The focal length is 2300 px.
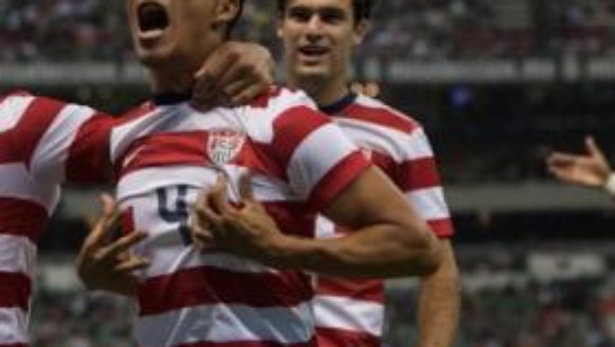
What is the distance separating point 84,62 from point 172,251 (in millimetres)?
63593

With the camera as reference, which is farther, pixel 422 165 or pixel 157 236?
pixel 422 165

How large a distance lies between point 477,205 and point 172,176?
68851 millimetres

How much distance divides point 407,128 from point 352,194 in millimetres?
2705

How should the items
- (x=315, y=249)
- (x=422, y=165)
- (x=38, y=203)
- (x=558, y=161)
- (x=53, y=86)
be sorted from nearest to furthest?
(x=315, y=249)
(x=38, y=203)
(x=422, y=165)
(x=558, y=161)
(x=53, y=86)

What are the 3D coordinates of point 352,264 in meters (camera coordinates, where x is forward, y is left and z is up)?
(6.76, -0.13, -0.27)

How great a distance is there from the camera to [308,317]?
23.5 feet

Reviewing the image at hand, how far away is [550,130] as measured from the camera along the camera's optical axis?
3023 inches

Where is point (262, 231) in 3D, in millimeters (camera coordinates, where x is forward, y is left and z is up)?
(6595, 129, -167)

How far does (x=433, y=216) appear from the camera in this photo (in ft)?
31.0

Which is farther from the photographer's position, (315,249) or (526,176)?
(526,176)

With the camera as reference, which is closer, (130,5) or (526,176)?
(130,5)

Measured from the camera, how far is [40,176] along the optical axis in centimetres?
785

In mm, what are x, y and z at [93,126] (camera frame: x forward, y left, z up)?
(7722, 715, 158)

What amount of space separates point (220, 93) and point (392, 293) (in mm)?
59078

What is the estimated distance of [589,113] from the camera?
7737cm

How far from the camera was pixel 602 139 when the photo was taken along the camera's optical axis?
253ft

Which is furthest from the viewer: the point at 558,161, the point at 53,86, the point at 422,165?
the point at 53,86

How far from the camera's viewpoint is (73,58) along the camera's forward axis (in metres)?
70.4

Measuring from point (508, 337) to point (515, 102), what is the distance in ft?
43.6

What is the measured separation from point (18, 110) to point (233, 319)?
1384 millimetres

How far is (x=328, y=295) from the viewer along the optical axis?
31.6 ft

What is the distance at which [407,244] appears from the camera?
6.85 m
